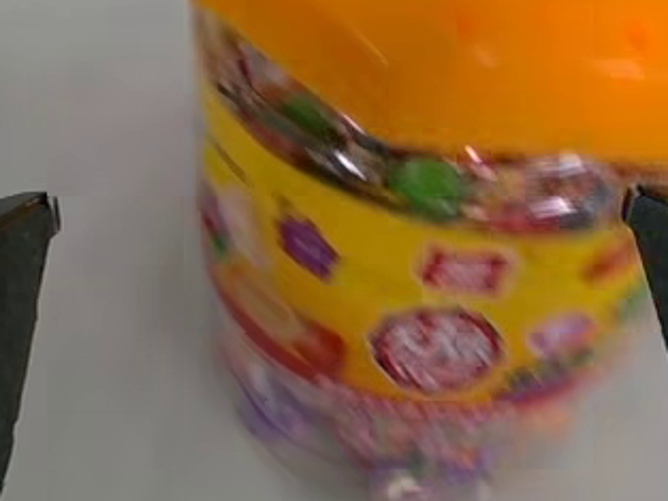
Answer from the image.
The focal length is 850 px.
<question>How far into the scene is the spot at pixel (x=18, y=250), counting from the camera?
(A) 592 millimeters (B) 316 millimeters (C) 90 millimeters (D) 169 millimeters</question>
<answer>(C) 90 millimeters</answer>
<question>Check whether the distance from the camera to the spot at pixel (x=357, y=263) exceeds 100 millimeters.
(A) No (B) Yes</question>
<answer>(B) Yes</answer>
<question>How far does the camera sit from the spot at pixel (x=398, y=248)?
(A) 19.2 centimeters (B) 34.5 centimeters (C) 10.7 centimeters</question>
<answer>(A) 19.2 centimeters</answer>
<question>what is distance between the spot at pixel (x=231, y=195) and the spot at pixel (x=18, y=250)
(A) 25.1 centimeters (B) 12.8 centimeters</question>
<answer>(B) 12.8 centimeters</answer>
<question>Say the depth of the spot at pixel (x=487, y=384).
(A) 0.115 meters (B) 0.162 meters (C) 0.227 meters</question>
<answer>(C) 0.227 meters</answer>
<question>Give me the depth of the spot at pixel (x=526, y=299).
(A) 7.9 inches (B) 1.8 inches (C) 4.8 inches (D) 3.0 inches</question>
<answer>(A) 7.9 inches</answer>
